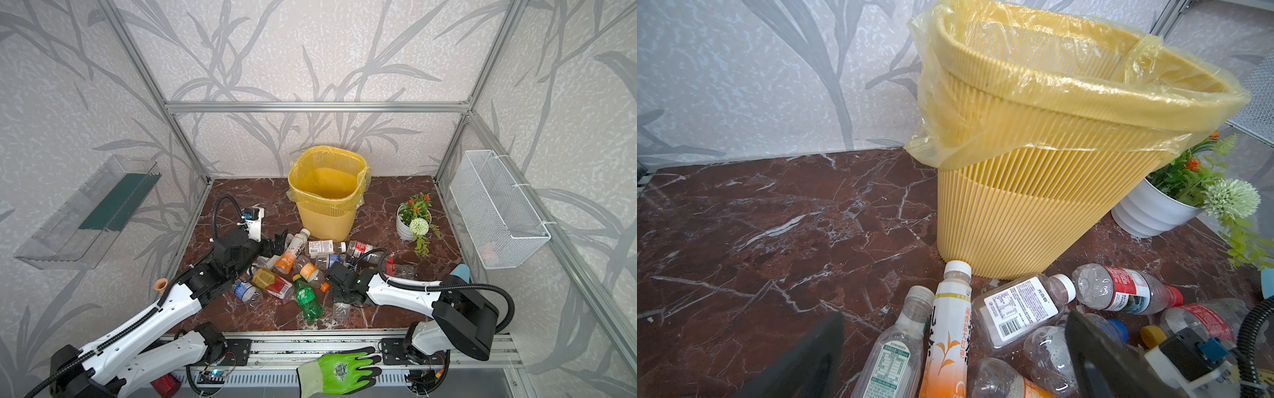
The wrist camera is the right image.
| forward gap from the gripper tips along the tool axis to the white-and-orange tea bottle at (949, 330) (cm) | 10.7 |
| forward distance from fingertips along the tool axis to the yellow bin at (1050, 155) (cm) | 11.0 |
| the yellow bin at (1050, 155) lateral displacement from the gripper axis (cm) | right: 7.8 |
